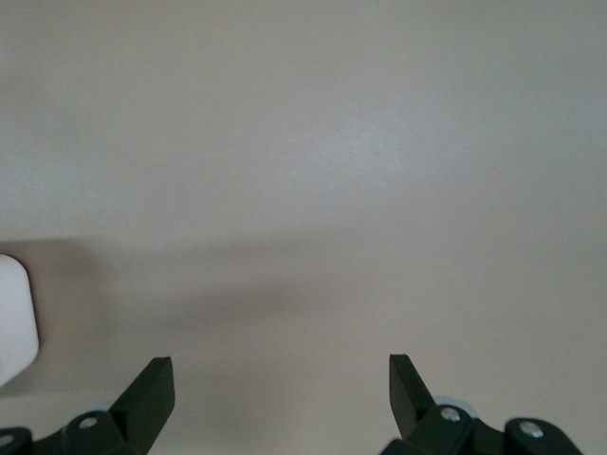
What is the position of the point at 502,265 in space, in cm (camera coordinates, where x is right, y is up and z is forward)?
(31.3, -5.9, 58.2)

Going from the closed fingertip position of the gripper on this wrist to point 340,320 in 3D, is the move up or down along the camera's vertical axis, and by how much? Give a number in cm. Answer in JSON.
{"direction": "down", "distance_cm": 9.0}

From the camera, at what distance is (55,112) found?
0.56 m

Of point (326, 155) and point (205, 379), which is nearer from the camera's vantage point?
point (326, 155)

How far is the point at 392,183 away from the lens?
0.57 m

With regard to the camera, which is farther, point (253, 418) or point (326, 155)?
point (253, 418)

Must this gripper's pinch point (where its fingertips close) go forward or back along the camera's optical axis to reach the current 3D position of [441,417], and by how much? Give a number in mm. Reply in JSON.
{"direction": "back", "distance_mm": 59}

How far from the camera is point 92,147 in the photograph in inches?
22.47

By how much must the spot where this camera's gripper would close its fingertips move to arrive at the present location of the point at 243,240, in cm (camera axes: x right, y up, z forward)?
(-8.9, 4.2, 42.0)

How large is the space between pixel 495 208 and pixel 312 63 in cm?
36.0

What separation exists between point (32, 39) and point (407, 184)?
0.61 m

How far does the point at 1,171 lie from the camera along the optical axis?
57.6 cm

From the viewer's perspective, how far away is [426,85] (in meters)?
0.55

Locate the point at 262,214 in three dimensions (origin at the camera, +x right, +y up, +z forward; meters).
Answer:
(-0.069, 0.023, 0.579)

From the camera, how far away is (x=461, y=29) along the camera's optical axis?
0.54 metres

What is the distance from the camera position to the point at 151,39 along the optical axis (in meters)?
0.55

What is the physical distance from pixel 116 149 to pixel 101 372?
1.214 ft

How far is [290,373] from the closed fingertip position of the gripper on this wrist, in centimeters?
47.9

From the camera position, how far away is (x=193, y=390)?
613mm

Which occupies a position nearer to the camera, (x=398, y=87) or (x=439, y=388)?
(x=398, y=87)

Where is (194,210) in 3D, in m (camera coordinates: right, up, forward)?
(-0.175, 0.029, 0.580)

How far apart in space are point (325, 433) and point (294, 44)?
2.075 ft

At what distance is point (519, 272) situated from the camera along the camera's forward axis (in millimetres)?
583

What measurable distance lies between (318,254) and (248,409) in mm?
291

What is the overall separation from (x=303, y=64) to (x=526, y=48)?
33.6 cm
